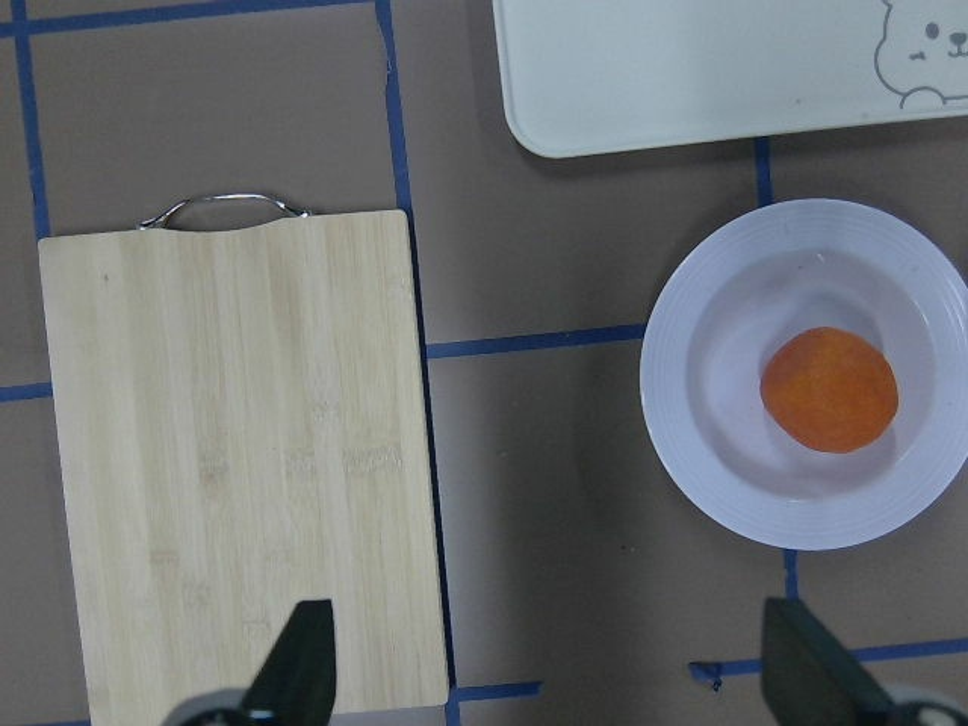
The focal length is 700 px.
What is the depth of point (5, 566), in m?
0.474
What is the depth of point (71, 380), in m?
0.458
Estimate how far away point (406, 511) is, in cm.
46.4
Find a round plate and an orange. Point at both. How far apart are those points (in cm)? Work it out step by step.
Round plate: at (791, 268), depth ≈ 45.2 cm
Orange: at (828, 386), depth ≈ 40.4 cm
Gap across the image ≈ 7.5 cm
Depth gap = 45.2 − 40.4 = 4.8 cm
Distance = √(gap across the image² + depth gap²) = √(7.5² + 4.8²) = 8.9 cm
